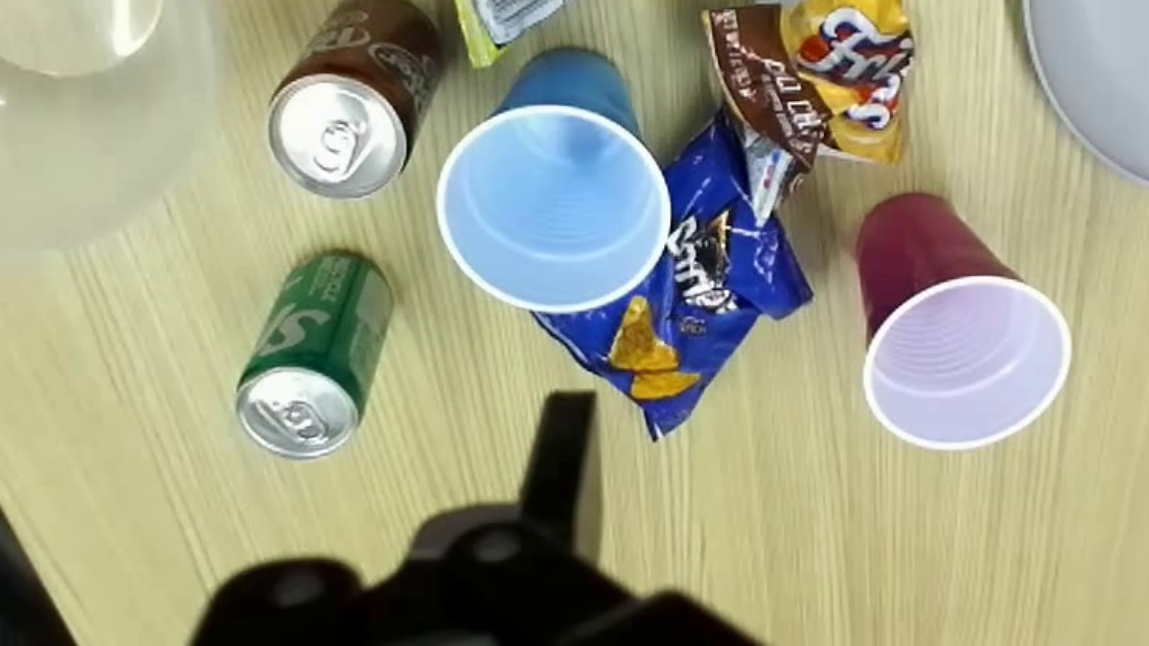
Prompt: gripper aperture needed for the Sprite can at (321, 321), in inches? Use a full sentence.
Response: The width of the Sprite can at (321, 321) is 2.1 inches.

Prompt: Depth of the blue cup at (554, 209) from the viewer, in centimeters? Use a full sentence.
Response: The depth of the blue cup at (554, 209) is 51.8 centimeters.

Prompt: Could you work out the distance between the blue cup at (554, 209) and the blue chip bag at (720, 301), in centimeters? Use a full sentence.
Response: The estimated distance from the blue chip bag at (720, 301) to the blue cup at (554, 209) is 9.7 centimeters.

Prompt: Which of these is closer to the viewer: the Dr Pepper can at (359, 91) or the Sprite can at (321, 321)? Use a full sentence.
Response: Of the Dr Pepper can at (359, 91) and the Sprite can at (321, 321), the camera is closer to the Dr Pepper can.

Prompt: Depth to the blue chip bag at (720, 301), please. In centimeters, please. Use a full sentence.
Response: Seen from the camera, the blue chip bag at (720, 301) lies at a depth of 55.8 centimeters.

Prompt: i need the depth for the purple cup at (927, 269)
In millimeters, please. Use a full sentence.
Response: From the viewpoint of this photo, the purple cup at (927, 269) is 506 millimeters away.

